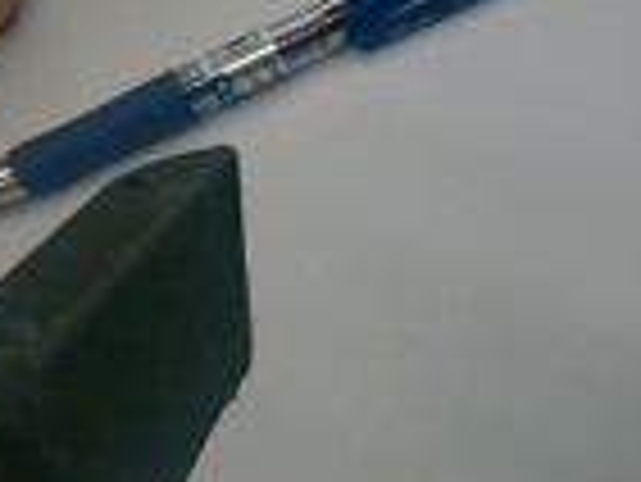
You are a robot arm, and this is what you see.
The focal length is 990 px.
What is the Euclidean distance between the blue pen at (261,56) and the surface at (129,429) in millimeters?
145
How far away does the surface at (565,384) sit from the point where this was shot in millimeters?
166
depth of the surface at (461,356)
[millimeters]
174
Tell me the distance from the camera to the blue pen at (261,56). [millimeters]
215
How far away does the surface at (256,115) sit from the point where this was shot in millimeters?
218
